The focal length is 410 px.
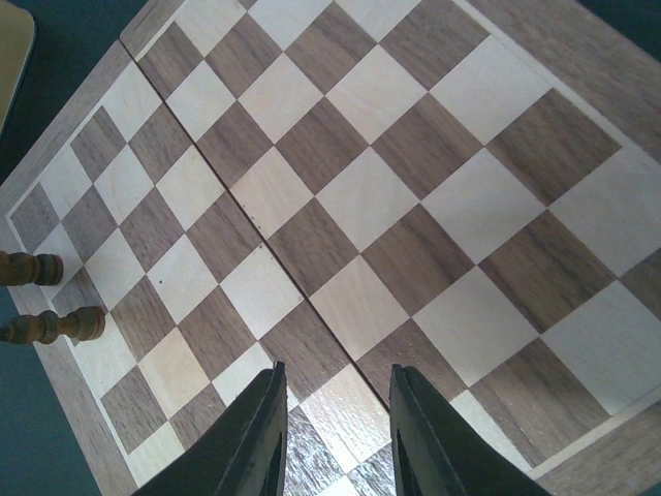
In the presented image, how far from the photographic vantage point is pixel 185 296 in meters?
0.183

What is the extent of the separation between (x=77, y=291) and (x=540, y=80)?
0.753ft

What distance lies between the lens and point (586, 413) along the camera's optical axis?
126 mm

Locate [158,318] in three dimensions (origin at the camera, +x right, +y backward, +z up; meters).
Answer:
(-0.078, -0.188, -0.032)

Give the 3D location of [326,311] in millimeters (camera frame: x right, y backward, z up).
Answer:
(0, -159, -24)

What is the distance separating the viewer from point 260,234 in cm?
17.2

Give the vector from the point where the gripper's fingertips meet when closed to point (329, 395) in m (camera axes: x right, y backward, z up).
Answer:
(-0.001, -0.060, -0.023)

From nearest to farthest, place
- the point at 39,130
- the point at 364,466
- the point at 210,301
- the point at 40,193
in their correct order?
the point at 364,466, the point at 210,301, the point at 40,193, the point at 39,130

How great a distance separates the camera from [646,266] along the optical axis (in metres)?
0.124

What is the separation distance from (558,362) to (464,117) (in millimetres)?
90

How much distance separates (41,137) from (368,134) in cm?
19.2

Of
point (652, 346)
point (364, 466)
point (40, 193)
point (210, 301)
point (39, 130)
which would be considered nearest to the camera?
point (652, 346)

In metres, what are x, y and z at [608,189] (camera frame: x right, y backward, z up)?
(0.092, -0.130, 0.019)

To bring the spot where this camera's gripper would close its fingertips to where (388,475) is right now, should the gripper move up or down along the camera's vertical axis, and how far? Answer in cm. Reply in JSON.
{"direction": "down", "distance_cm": 4.9}

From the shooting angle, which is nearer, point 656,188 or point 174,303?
point 656,188

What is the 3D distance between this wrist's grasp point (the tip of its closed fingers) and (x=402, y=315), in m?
0.059

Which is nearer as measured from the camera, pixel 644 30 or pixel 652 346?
pixel 652 346

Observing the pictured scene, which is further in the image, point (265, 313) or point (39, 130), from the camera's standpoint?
point (39, 130)

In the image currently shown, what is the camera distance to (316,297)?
16.1 centimetres

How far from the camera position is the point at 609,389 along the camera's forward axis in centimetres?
12.4

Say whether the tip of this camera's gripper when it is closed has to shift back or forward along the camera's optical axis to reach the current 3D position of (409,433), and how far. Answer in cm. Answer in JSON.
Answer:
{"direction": "back", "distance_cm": 2.0}

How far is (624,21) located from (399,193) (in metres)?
0.108

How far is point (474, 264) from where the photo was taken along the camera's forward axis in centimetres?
14.2

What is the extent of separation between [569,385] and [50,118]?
32.1cm

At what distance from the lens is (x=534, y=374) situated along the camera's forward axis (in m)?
0.132

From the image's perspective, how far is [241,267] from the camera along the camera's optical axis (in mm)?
174

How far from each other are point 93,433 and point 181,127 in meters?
0.155
